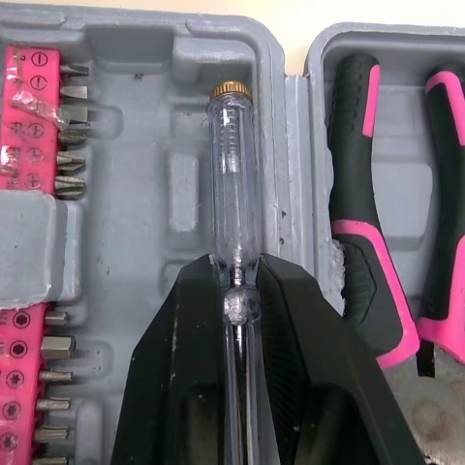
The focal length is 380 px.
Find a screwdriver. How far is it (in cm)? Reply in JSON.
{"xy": [376, 302], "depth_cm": 10.7}
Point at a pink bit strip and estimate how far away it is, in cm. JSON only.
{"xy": [408, 344], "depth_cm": 10.5}
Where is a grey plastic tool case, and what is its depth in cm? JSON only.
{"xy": [156, 63], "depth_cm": 12.5}
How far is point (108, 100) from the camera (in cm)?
12.6
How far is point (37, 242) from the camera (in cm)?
10.3
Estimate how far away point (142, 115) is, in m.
0.126
